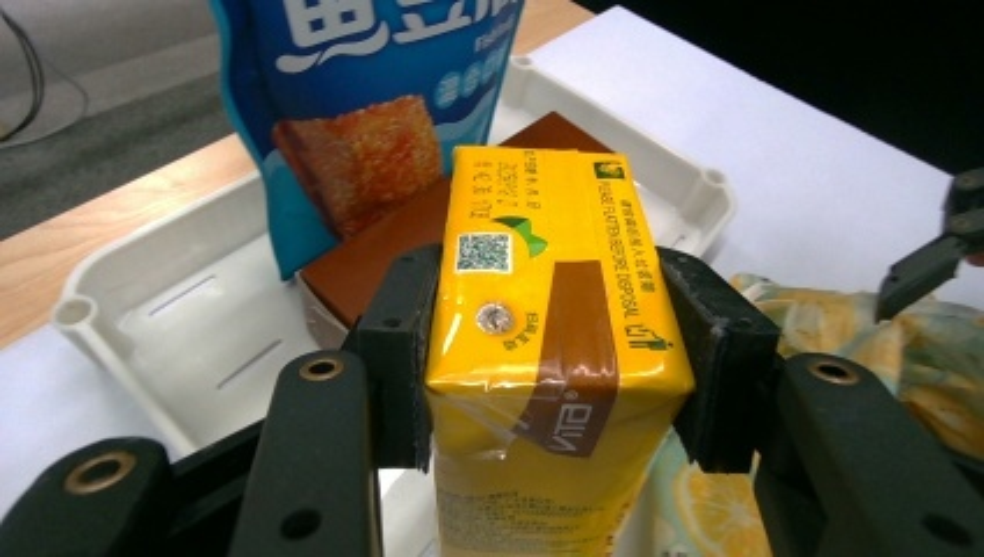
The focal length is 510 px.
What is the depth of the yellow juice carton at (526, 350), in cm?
8.1
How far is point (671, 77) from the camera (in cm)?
47.0
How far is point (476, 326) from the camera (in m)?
0.080
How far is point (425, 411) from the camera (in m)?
0.079
